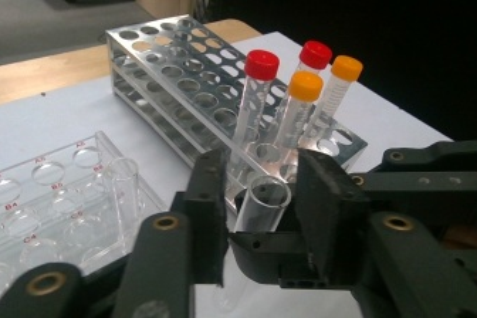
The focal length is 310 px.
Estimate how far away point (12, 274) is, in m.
0.139
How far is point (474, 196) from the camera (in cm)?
10.4
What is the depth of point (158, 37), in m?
0.303
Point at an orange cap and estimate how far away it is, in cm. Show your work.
Location: (348, 67)
Edges: (333, 61), (360, 75)
Size in the image = sqrt((360 - 333)^2 + (75 - 61)^2) = 30 px
True size: about 2.2 cm
Depth = focal length * true size / size in the image = 310 * 2.2 / 30 = 22.7 cm
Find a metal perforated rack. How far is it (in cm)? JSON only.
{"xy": [176, 66], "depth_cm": 27.4}
